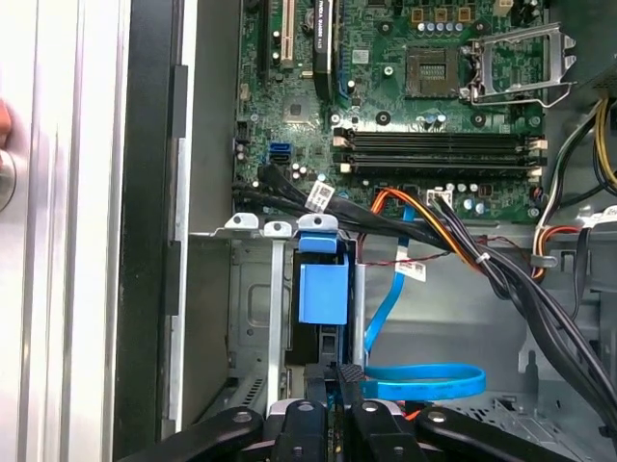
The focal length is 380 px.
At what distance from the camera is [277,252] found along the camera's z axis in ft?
0.571

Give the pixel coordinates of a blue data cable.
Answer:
(424, 380)

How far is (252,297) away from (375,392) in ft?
0.605

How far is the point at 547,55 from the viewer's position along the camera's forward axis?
285 mm

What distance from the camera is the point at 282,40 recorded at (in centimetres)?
30.2

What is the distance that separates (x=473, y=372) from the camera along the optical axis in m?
0.186

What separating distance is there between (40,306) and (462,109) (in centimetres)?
40.7

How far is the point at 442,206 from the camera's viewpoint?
0.872ft

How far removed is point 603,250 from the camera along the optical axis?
0.226m

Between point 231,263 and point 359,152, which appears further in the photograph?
point 231,263

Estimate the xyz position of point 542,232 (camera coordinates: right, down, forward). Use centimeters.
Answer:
(17.4, -0.2, 28.0)

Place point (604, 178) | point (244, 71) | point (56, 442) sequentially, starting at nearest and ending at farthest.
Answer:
1. point (604, 178)
2. point (244, 71)
3. point (56, 442)

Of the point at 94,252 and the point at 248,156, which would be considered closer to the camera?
the point at 248,156

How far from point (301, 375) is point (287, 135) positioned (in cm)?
20.2

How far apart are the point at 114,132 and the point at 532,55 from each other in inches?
14.22

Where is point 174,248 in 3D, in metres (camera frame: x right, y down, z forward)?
(-0.056, 0.006, 0.162)

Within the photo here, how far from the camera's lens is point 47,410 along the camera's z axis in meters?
0.345

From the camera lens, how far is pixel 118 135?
347mm
